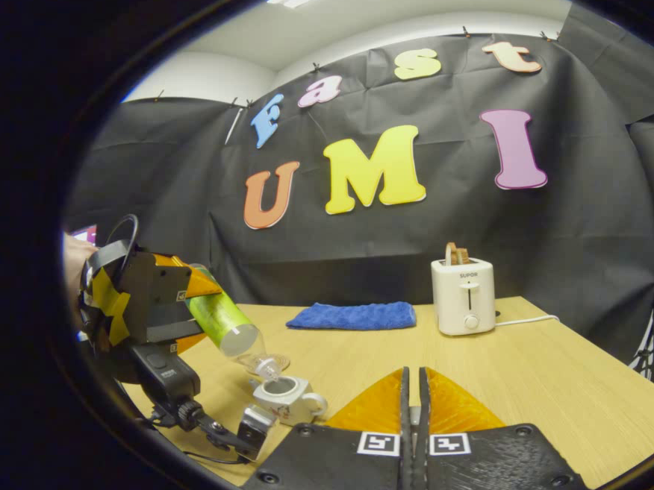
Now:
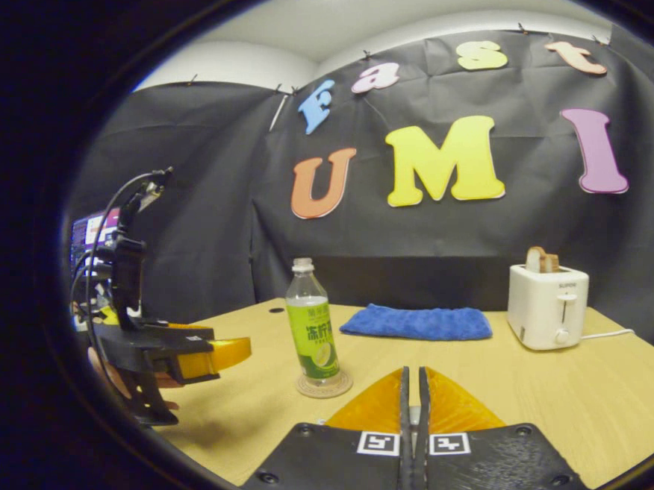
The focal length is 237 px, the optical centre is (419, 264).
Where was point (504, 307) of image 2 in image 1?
[431, 300]
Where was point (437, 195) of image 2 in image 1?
[367, 202]
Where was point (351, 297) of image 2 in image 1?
[298, 298]
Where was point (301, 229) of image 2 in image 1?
[253, 239]
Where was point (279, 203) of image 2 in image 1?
[233, 215]
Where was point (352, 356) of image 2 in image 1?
[295, 347]
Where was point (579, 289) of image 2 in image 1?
[482, 278]
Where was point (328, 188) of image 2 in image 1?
[275, 199]
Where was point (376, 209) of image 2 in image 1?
[316, 217]
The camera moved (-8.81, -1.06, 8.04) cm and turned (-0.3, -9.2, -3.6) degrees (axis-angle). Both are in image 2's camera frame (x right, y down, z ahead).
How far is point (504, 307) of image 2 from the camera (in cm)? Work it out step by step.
Same point in image 1: (431, 300)
Lens distortion: too large to triangulate
Depth ≈ 62.5 cm
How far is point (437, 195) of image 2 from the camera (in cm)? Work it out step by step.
Same point in image 1: (367, 202)
Lens distortion: too large to triangulate
Depth ≈ 66.0 cm
